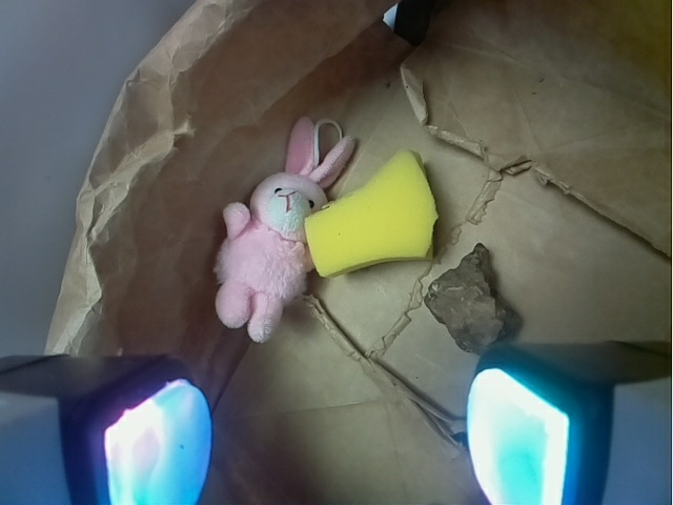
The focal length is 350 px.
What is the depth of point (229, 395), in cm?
18.8
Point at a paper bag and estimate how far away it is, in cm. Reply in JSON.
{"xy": [138, 188], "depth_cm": 11.5}
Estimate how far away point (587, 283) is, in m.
0.128
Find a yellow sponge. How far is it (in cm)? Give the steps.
Pixel: (380, 215)
Opposite edges: (305, 224), (434, 201)
Apparent size = sqrt((434 - 305)^2 + (224 - 201)^2) = 131 px
Physical size ≈ 5.2 cm
Distance = focal length * physical size / apparent size = 350 * 5.2 / 131 = 13.9 cm
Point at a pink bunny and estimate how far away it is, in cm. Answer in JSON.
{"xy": [268, 259], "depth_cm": 15.1}
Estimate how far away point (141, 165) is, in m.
0.115
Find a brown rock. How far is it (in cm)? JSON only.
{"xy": [471, 304], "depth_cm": 12.0}
